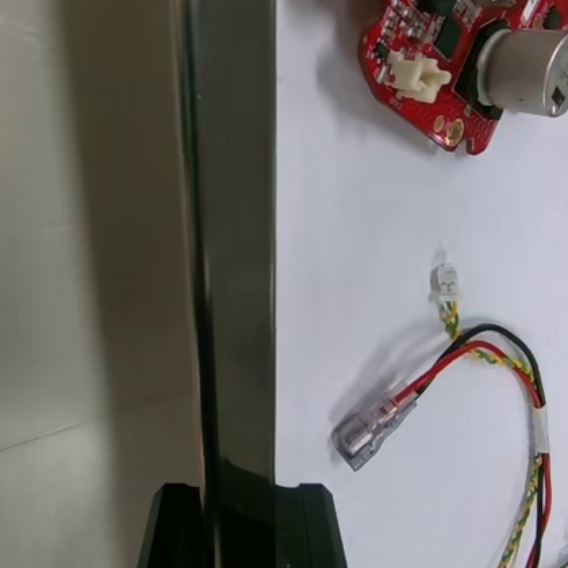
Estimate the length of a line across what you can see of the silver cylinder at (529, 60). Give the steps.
Physical size ≈ 1.7 cm
Opposite edges: (529, 30), (529, 112)
Apparent size = 112 - 30 = 82 px
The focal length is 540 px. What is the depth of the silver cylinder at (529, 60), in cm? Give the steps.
Distance = focal length * physical size / apparent size = 540 * 1.7 / 82 = 11.2 cm
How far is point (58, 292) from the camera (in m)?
0.098
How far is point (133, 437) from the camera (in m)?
0.116
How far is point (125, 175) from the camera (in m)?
0.097
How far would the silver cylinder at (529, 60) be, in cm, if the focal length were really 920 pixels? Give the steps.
Distance = focal length * physical size / apparent size = 920 * 1.7 / 82 = 19.1 cm
